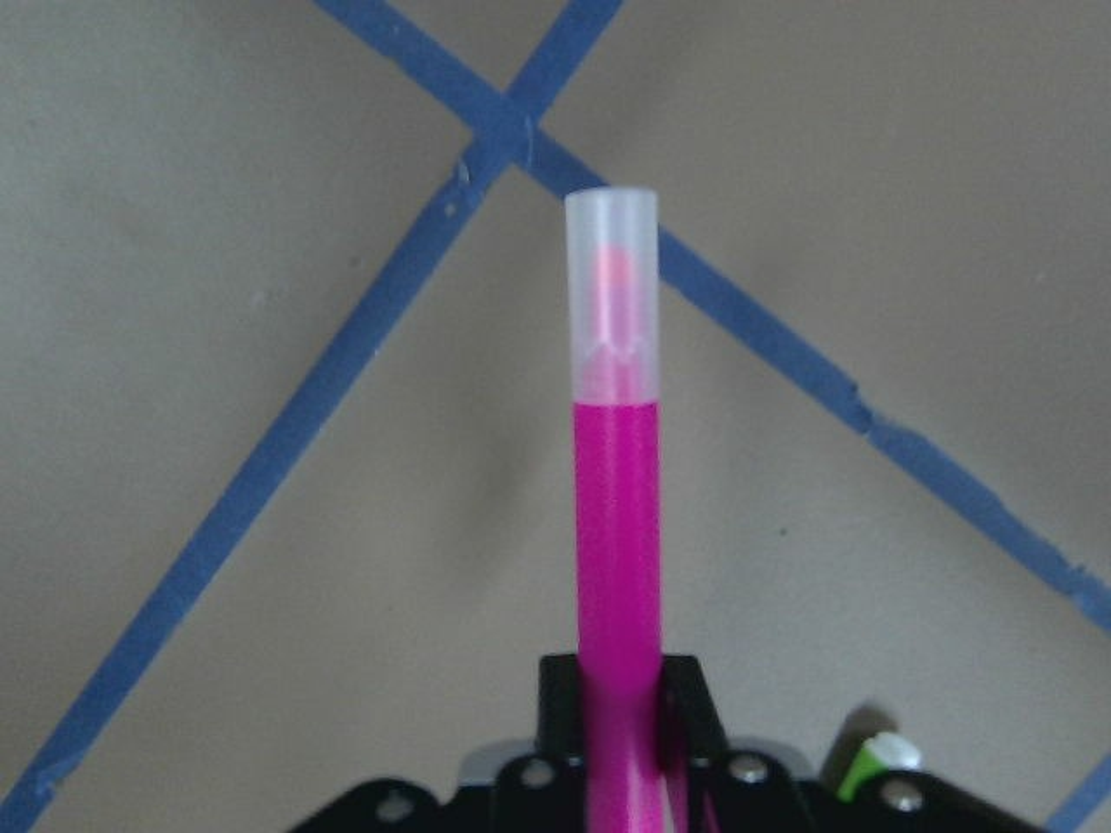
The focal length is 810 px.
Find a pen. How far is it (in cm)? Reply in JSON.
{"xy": [611, 221], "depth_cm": 14.1}
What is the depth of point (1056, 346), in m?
0.203
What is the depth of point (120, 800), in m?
0.213
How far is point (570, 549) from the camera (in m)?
0.206
